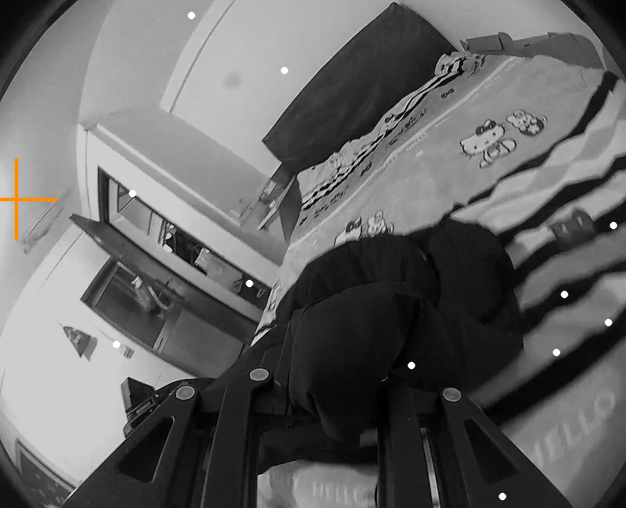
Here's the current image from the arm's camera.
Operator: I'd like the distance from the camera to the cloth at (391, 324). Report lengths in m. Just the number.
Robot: 0.07
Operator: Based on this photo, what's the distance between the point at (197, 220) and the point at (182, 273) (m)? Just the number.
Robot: 0.98
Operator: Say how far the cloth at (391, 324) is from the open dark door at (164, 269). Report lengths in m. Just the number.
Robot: 2.46
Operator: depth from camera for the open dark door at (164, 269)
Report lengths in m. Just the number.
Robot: 2.01
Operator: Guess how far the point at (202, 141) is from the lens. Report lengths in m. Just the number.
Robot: 1.65
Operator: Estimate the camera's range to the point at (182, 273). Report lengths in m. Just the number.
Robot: 2.16
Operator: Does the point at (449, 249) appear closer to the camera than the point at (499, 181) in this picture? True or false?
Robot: True
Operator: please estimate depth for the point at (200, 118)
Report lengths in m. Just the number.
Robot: 1.59
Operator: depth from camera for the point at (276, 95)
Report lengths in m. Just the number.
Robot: 1.40
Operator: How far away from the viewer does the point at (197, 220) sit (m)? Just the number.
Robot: 1.45
